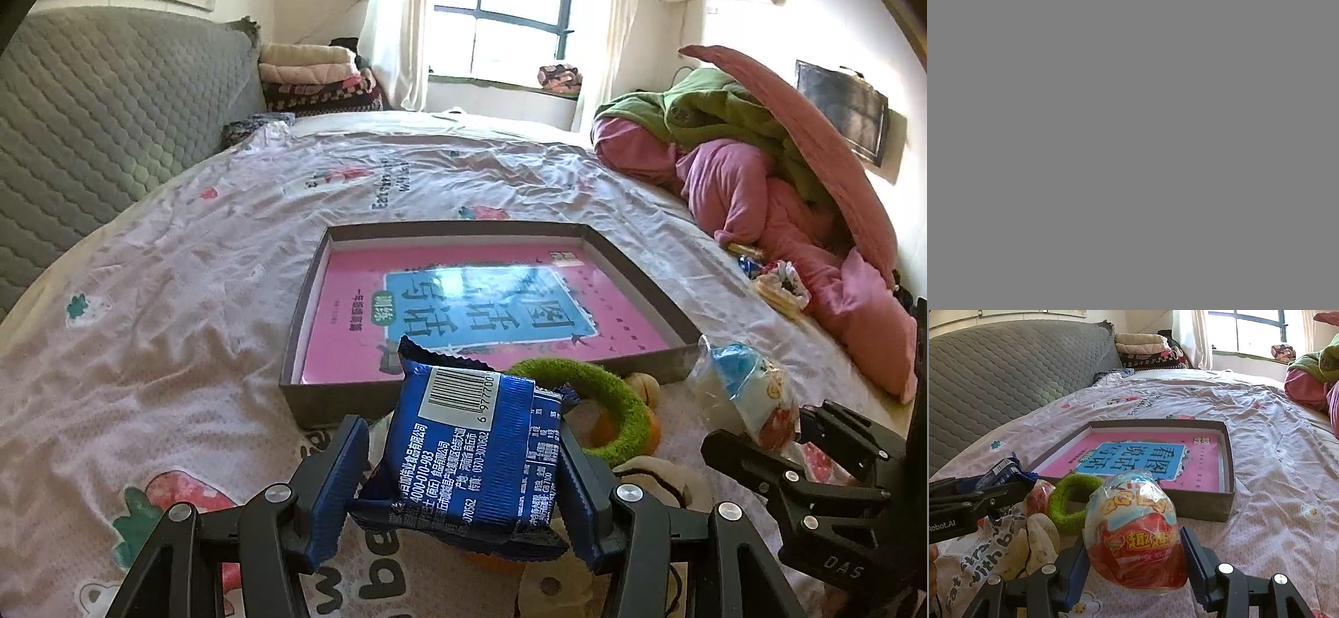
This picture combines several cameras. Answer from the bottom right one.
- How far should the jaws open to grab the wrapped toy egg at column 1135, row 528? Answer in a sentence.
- The estimated width of the wrapped toy egg at column 1135, row 528 is 4.8 centimeters.
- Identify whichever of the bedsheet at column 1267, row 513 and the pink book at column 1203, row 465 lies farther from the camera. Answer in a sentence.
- Comparing the pink book at column 1203, row 465 and the bedsheet at column 1267, row 513, the more distant object is the pink book.
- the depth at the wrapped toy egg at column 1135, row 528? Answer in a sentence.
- The camera sees the wrapped toy egg at column 1135, row 528 at a depth of 8.4 centimeters.
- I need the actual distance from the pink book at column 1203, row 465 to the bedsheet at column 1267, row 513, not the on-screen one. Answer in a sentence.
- The distance separating the pink book at column 1203, row 465 and the bedsheet at column 1267, row 513 is roughly 11.8 centimeters.
